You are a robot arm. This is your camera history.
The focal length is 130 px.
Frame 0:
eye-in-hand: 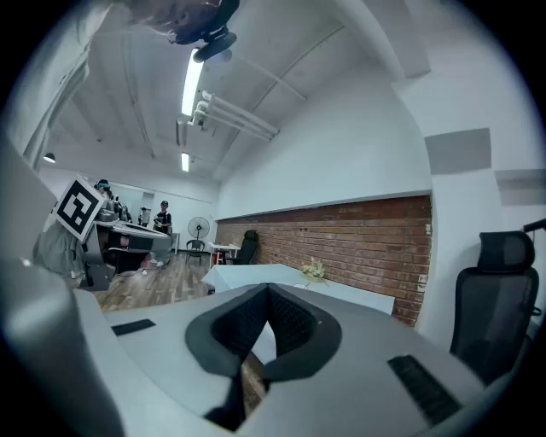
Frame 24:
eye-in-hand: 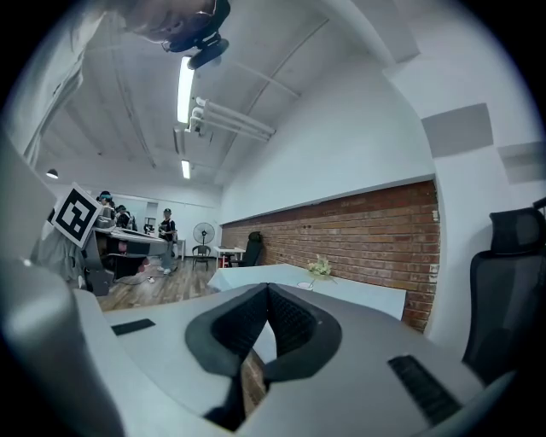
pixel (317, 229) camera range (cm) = 121.0
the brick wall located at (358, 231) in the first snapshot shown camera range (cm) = 88.7
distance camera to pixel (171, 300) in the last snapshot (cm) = 140.3
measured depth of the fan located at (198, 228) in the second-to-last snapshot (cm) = 421.7
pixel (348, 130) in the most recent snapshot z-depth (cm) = 84.9
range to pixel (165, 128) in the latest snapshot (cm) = 211.7
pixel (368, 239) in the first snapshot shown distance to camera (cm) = 81.7
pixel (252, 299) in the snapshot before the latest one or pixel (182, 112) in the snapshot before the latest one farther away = pixel (182, 112) in the snapshot before the latest one
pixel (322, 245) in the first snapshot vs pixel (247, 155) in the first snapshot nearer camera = pixel (322, 245) in the first snapshot
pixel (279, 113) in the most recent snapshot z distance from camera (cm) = 191.5
